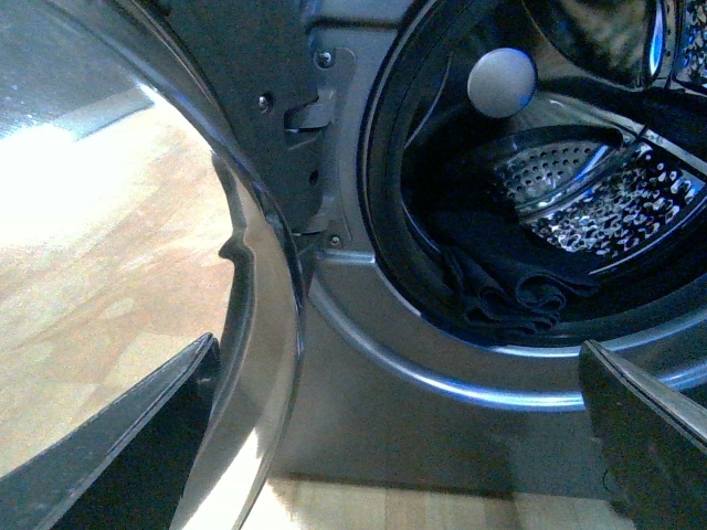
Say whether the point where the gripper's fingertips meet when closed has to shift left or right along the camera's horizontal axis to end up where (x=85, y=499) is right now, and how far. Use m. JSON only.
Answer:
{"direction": "left", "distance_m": 0.046}

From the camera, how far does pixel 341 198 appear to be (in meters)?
0.363

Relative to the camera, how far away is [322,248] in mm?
390

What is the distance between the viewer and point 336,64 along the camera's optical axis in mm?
304

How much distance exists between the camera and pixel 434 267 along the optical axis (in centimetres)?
43.1

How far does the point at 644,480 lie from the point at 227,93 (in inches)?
8.61

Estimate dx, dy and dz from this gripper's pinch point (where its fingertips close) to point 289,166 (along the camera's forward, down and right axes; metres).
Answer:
(0.180, -0.086, -0.051)

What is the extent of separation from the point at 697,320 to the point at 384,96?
14.25 inches

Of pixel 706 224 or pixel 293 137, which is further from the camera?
pixel 706 224

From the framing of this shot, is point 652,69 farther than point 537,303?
Yes

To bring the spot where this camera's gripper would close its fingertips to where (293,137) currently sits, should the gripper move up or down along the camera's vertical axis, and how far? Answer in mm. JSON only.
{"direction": "up", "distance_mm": 105}

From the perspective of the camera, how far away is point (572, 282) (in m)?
0.424

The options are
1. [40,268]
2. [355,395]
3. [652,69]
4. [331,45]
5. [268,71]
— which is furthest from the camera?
[652,69]

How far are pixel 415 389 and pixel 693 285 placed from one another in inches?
11.18

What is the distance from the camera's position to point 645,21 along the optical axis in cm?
63.8

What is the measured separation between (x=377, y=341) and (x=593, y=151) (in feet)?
1.876

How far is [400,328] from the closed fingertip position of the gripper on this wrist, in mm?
340

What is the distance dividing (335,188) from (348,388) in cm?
22.9

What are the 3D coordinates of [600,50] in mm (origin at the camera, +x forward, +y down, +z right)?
(670, -339, 379)

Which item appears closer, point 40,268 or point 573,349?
point 40,268

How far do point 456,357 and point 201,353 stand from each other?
1.306 ft

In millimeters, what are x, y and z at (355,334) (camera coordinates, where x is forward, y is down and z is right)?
(436, 62, 2)

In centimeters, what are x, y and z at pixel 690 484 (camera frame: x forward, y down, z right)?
(7.0, 3.4, 5.4)

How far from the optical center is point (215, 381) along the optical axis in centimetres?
9.8

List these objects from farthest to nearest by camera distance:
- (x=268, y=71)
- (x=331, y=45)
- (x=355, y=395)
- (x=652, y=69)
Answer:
(x=652, y=69) > (x=355, y=395) > (x=331, y=45) > (x=268, y=71)

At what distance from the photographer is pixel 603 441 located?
0.293 ft

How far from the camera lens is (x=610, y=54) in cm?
67.4
